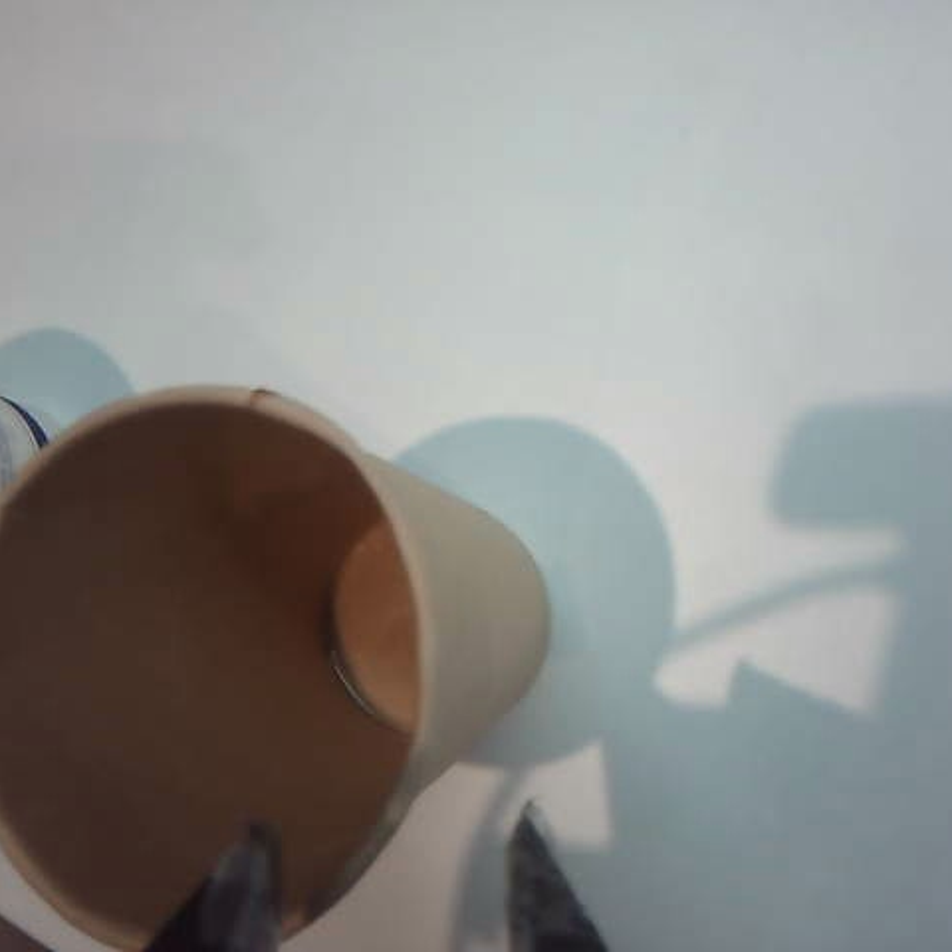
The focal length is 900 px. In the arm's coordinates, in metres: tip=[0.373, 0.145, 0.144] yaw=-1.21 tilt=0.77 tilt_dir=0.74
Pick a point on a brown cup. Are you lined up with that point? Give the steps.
Brown cup: at (197, 677)
Where the gripper would land if lowered vertically: (608, 719)
Gap right in the image ~ -0.066 m
Gap up in the image ~ 0.009 m
Image right, in the arm's axes = (cos(yaw), sin(yaw)) = (cos(-1.21), sin(-1.21)) = (0.353, -0.936)
Image up, in the arm's axes = (-sin(yaw), cos(yaw)) = (0.936, 0.353)
Move = gap right * image right + gap up * image up = -0.066 * (0.353, -0.936) + 0.009 * (0.936, 0.353) = (-0.015, 0.065) m
Goal = tip + move = (0.373, 0.145) + (-0.015, 0.065) = (0.358, 0.210) m
Distance to move = sqrt((-0.015)**2 + 0.065**2) = 0.067 m
Lined up (within 0.02 m)? 0.067 >= 0.02, so no
